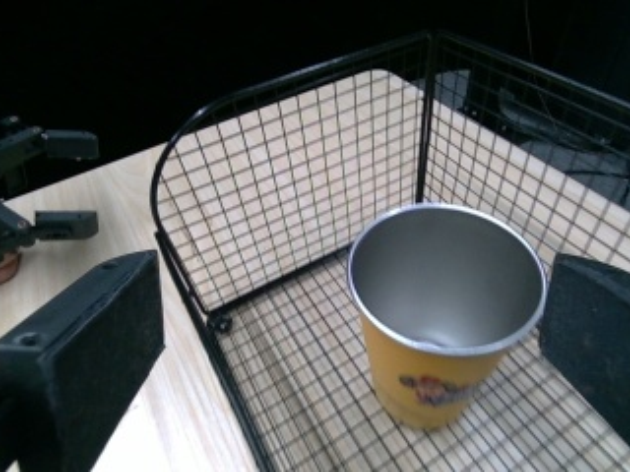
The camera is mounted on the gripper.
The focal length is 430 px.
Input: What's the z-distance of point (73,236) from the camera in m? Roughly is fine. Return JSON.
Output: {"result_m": 0.31}
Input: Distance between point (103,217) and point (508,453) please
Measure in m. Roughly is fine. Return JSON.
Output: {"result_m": 0.40}
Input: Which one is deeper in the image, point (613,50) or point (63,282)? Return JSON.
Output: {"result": "point (613,50)"}
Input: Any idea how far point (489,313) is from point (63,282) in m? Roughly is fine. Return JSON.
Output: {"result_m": 0.34}
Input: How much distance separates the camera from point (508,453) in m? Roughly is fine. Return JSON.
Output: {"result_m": 0.24}
